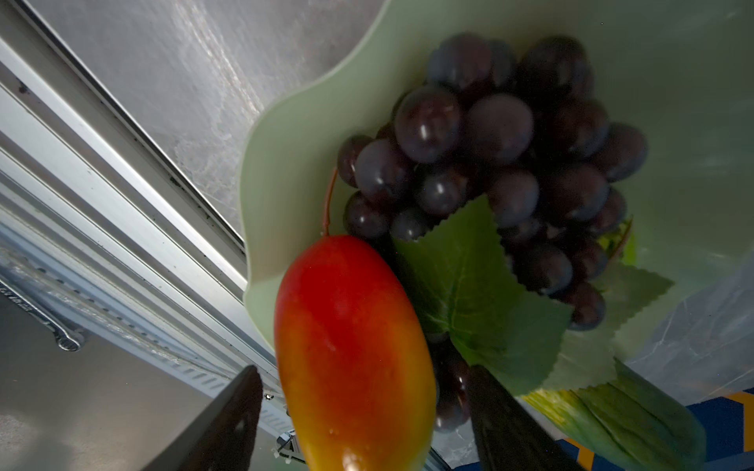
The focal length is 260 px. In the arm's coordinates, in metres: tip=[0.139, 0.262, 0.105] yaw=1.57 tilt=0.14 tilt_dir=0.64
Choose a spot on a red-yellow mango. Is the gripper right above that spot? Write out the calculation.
Red-yellow mango: at (355, 346)
Where the gripper would land: (358, 227)
Gap right in the picture ≈ -0.005 m
Gap up in the picture ≈ 0.028 m, ignoring height (the point only appears below the landing spot because of the viewpoint)
Picture right, in the arm's axes = (cos(yaw), sin(yaw)) = (cos(1.57), sin(1.57)) = (0.001, 1.000)
Picture up, in the arm's axes = (-sin(yaw), cos(yaw)) = (-1.000, 0.001)
Move = gap right × picture right + gap up × picture up = -0.005 × (0.001, 1.000) + 0.028 × (-1.000, 0.001) = (-0.028, -0.005) m
Target = tip + move = (0.139, 0.262) + (-0.028, -0.005) = (0.111, 0.257) m
Length of the move = √((-0.028)² + (-0.005)²) = 0.028 m
Lined up (within 0.02 m)? 0.028 ≥ 0.02, so no
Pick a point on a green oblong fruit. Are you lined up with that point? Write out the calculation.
Green oblong fruit: at (612, 423)
Where the gripper would land: (358, 227)
Gap right in the picture ≈ 0.121 m
Gap up in the picture ≈ -0.053 m
Picture right, in the arm's axes = (cos(yaw), sin(yaw)) = (cos(1.57), sin(1.57)) = (0.001, 1.000)
Picture up, in the arm's axes = (-sin(yaw), cos(yaw)) = (-1.000, 0.001)
Move = gap right × picture right + gap up × picture up = 0.121 × (0.001, 1.000) + (-0.053) × (-1.000, 0.001) = (0.053, 0.121) m
Target = tip + move = (0.139, 0.262) + (0.053, 0.121) = (0.192, 0.383) m
Length of the move = √(0.053² + 0.121²) = 0.132 m
Lined up (within 0.02 m)? 0.132 ≥ 0.02, so no
